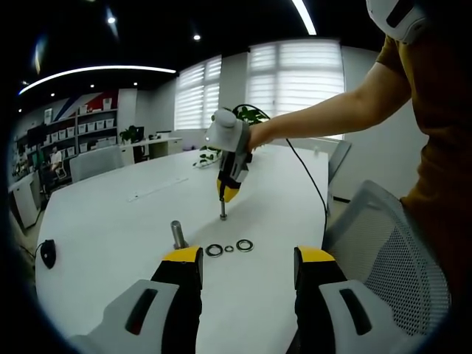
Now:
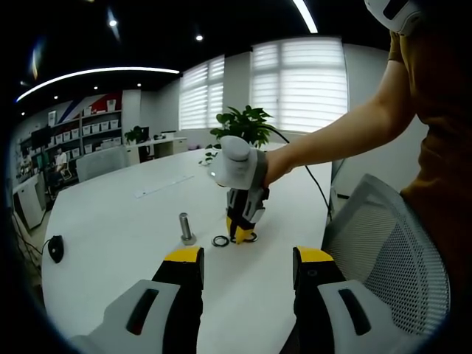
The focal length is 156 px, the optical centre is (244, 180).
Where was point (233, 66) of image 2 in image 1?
[230, 66]
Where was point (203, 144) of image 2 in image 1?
[198, 145]
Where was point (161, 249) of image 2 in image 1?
[153, 257]
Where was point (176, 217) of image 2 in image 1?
[168, 224]
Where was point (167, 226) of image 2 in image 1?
[160, 233]
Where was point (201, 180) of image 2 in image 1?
[195, 183]
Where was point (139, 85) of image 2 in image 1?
[135, 84]
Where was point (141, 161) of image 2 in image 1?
[135, 161]
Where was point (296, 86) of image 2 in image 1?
[292, 88]
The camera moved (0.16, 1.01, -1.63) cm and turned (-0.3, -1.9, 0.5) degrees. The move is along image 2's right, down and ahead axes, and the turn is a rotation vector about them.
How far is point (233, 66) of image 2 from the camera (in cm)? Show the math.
Match in image 1: (230, 66)
Lens distortion: too large to triangulate
Depth by eye ≈ 244.1 cm
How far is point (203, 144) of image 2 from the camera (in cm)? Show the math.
Match in image 1: (198, 145)
Lens distortion: small
Corrected for the turn = (198, 145) rotated by (0.3, 1.9, -0.5) degrees = (203, 145)
Disparity in y = 145 - 144 = 1 px, too small to triangulate
Depth by eye ≈ 340.9 cm
